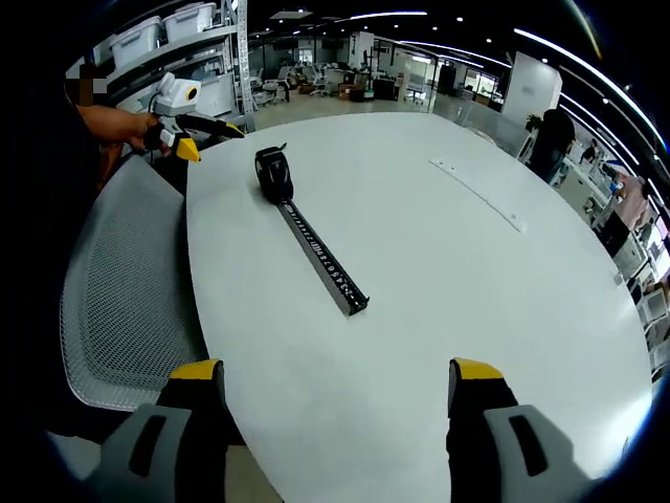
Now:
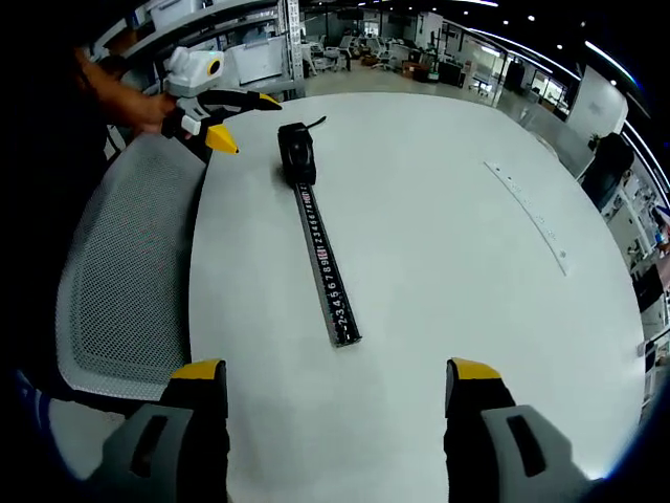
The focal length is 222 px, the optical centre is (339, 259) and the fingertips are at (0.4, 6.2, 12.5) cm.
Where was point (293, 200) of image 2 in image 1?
[278, 213]
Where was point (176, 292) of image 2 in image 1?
[179, 303]
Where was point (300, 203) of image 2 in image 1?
[286, 214]
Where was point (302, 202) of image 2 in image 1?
[287, 213]
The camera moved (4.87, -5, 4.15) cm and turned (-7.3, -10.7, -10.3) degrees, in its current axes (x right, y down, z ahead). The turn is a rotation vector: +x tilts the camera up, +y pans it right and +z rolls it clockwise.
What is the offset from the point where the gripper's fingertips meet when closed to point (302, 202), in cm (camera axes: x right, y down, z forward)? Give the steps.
Same point in image 1: (287, 213)
Lens distortion: small
Without the rotation = (287, 213) rotated by (7.3, 10.7, 10.3) degrees = (340, 179)
Parallax in x = 340 − 302 = 38 px
Pixels from centre = 340 − 339 = 1 px
Depth = (focal length × move right − pixels from centre × move ahead) ÷ parallax = (222 × 4.87 − 1 × 4.15) ÷ 38 = (1081.14 − 4.15) ÷ 38 = 1076.99 ÷ 38 = 28.3 cm
Right of the camera ≈ -4.9 cm
Down from the camera ≈ -7.5 cm
From the fingertips = (right, down, depth) − fingertips = (-4.9, -7.5, 28.3) − (0.4, 6.2, 12.5) = (-5.3, -13.7, 15.8) cm
If I closed now, would that point be between the fingertips? no
